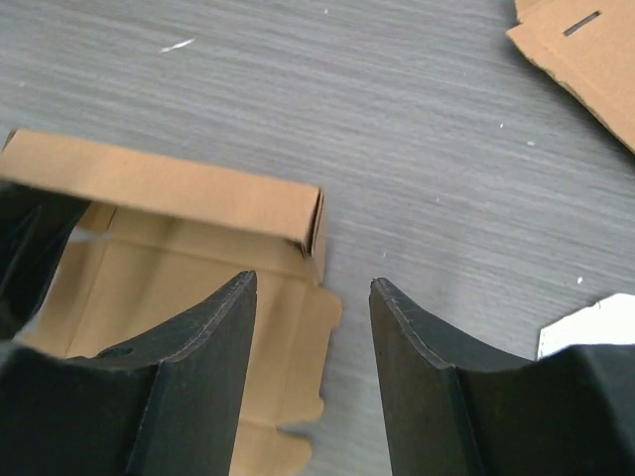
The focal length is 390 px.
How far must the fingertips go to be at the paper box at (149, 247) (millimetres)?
131 millimetres.
